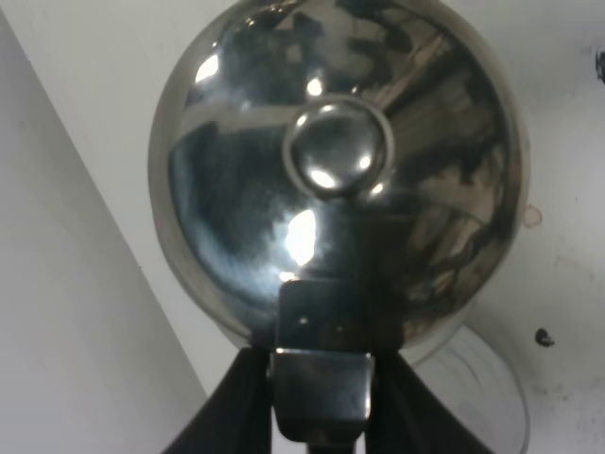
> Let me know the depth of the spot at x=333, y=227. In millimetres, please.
roughly 98 millimetres
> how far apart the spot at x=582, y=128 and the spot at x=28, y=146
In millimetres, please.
roughly 399 millimetres
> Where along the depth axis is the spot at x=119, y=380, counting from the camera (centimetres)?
roughly 46.5 centimetres
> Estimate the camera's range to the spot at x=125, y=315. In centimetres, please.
roughly 48.3 centimetres
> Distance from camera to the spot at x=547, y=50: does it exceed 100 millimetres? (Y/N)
Y
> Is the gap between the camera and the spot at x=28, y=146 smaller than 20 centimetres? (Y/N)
N
